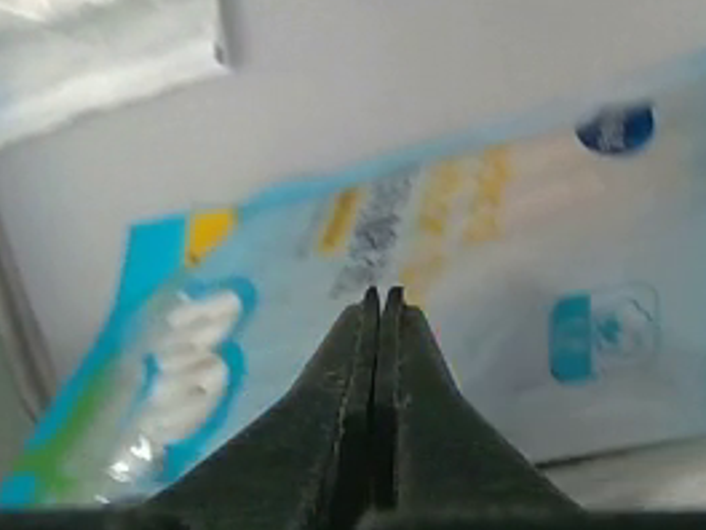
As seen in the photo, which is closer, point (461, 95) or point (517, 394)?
point (517, 394)

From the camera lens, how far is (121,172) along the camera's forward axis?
0.864 ft

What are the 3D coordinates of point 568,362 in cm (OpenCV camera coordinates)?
(3.1, 1.4, 15.1)

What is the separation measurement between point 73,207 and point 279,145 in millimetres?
62

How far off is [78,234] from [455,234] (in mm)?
124

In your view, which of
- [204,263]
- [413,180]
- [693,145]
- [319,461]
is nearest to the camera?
[319,461]

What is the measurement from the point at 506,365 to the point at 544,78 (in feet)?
0.258

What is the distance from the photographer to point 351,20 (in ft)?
0.754

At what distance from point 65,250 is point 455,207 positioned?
12.6 centimetres

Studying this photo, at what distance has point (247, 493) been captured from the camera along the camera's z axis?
8.4cm

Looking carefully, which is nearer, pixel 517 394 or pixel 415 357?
pixel 415 357

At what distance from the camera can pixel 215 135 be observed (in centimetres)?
25.0

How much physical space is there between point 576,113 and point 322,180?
0.059 m

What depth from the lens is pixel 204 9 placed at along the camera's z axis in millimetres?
240

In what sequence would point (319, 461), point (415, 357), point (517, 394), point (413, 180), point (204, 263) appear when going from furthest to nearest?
point (204, 263)
point (413, 180)
point (517, 394)
point (415, 357)
point (319, 461)

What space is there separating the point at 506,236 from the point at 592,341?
0.030 meters

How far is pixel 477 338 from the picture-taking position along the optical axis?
0.534 feet

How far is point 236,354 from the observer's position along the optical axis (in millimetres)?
193

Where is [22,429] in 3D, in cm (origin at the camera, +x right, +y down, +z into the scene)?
(-8.4, 4.2, 27.8)

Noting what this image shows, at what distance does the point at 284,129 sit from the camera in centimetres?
24.2

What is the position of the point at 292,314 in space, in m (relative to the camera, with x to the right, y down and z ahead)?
(-0.011, 0.009, 0.192)

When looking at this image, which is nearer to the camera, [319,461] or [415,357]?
[319,461]

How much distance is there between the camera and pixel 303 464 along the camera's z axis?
0.297 feet
